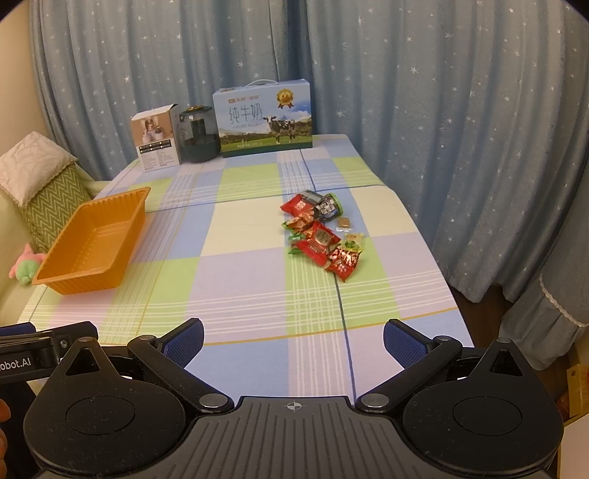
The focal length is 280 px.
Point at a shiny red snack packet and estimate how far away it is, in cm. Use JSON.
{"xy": [344, 260], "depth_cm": 41.5}
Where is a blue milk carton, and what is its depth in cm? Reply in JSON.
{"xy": [267, 117], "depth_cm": 72.2}
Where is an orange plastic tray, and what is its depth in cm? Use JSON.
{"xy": [88, 257], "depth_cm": 47.9}
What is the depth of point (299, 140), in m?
0.777
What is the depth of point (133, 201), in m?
0.548
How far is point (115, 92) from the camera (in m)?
0.971
